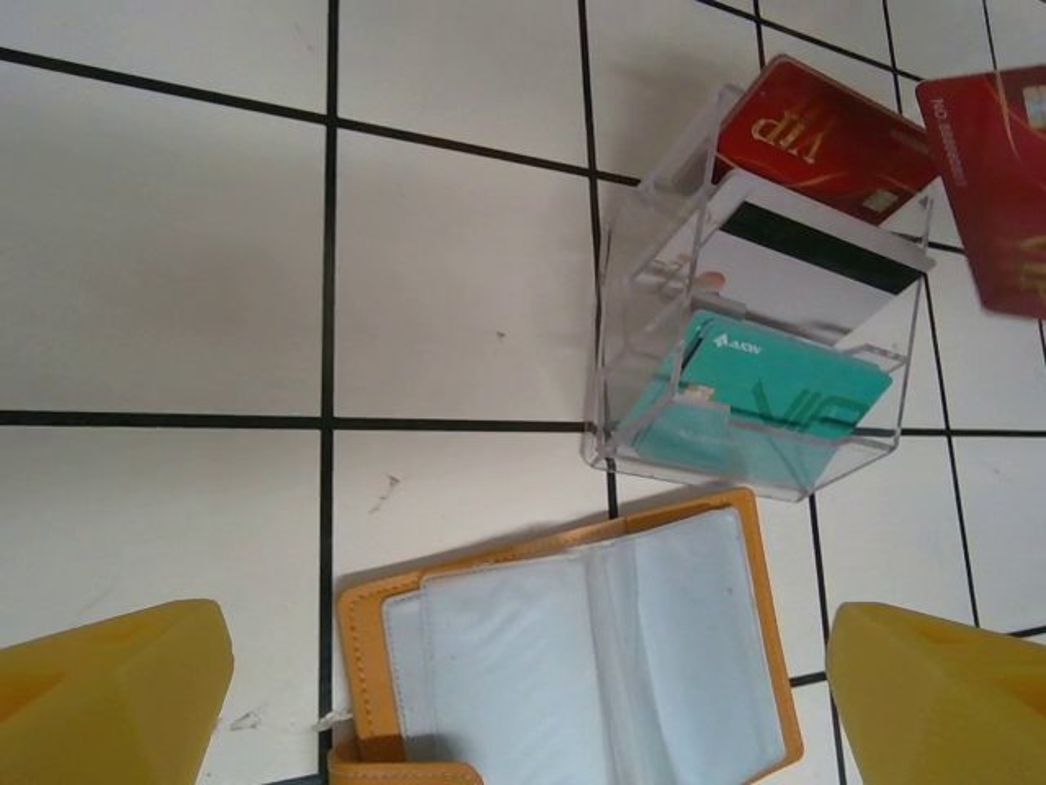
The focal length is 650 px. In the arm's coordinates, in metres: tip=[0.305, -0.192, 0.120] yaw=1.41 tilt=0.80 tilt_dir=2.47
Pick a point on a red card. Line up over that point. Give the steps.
Red card: at (801, 130)
Spot straight below the gripper: (361, 583)
Offset right in the picture ≈ 0.119 m
Offset up in the picture ≈ 0.143 m
Picture right, in the arm's axes = (cos(yaw), sin(yaw)) = (cos(1.41), sin(1.41)) = (0.160, 0.987)
Picture up, in the arm's axes = (-sin(yaw), cos(yaw)) = (-0.987, 0.160)
Move = offset right × picture right + offset up × picture up = 0.119 × (0.160, 0.987) + 0.143 × (-0.987, 0.160) = (-0.122, 0.140) m
Goal = tip + move = (0.305, -0.192) + (-0.122, 0.140) = (0.183, -0.052) m
Distance to move = √((-0.122)² + 0.140²) = 0.186 m
Lined up to begin with (within 0.02 m)? 0.186 ≥ 0.02, so no
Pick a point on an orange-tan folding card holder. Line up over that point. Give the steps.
Orange-tan folding card holder: at (597, 653)
Spot straight below the gripper: (361, 583)
Offset right in the picture ≈ 0.076 m
Offset up in the picture ≈ -0.023 m
Picture right, in the arm's axes = (cos(yaw), sin(yaw)) = (cos(1.41), sin(1.41)) = (0.160, 0.987)
Picture up, in the arm's axes = (-sin(yaw), cos(yaw)) = (-0.987, 0.160)
Move = offset right × picture right + offset up × picture up = 0.076 × (0.160, 0.987) + (-0.023) × (-0.987, 0.160) = (0.035, 0.071) m
Goal = tip + move = (0.305, -0.192) + (0.035, 0.071) = (0.340, -0.121) m
Distance to move = √(0.035² + 0.071²) = 0.079 m
Lined up to begin with (within 0.02 m)? 0.079 ≥ 0.02, so no
